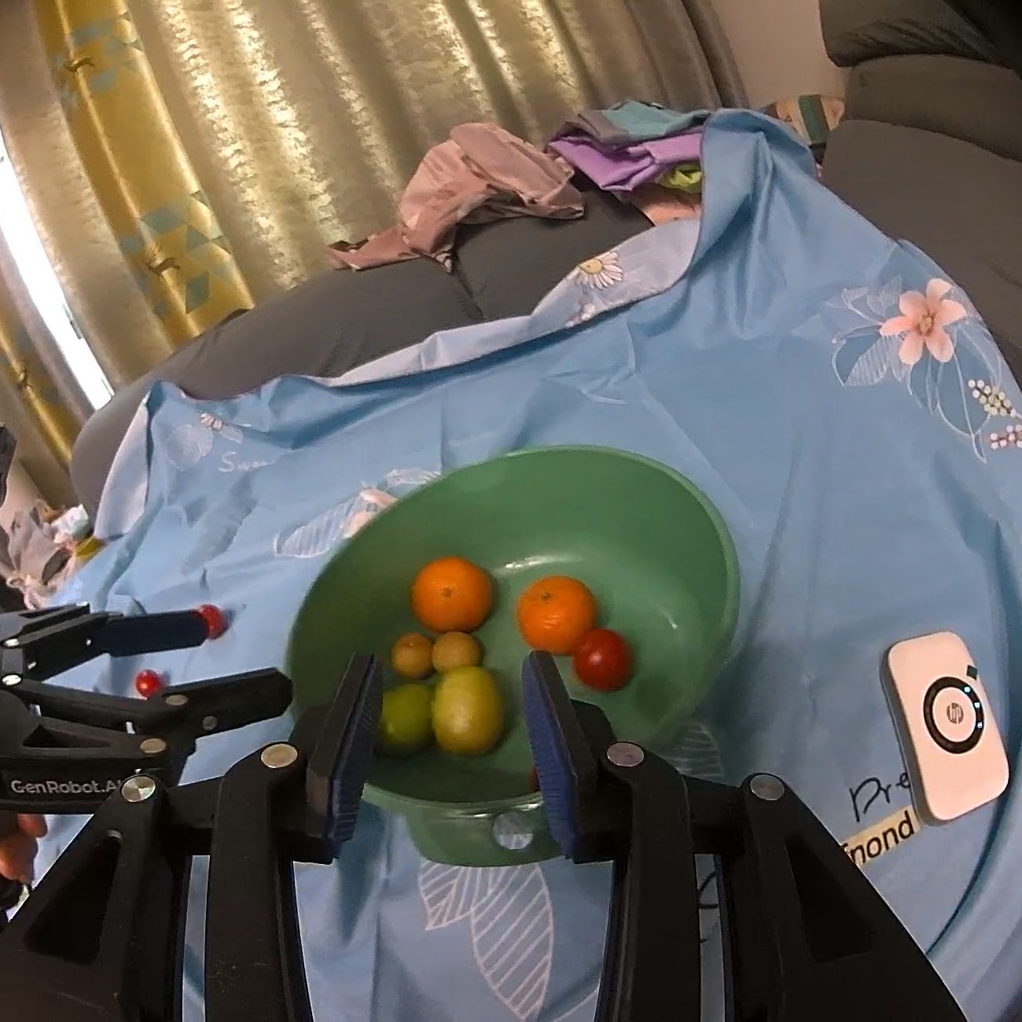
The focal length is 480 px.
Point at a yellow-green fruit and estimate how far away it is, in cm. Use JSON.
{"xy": [468, 715], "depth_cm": 21.2}
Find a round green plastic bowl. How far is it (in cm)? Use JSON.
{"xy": [613, 520], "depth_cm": 25.7}
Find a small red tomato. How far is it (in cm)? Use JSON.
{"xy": [600, 658], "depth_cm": 21.3}
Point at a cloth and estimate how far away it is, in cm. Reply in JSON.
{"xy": [482, 175], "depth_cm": 49.9}
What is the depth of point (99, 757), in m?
0.087
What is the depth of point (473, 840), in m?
0.124
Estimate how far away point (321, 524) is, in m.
0.395
